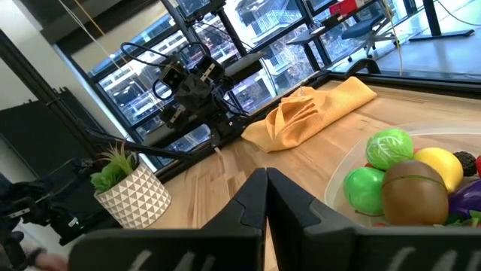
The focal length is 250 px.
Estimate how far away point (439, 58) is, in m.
2.637
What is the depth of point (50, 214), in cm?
71.7
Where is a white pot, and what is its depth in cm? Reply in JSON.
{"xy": [136, 200], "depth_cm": 55.6}
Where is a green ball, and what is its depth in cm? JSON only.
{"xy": [389, 149], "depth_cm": 26.1}
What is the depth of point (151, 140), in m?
1.205
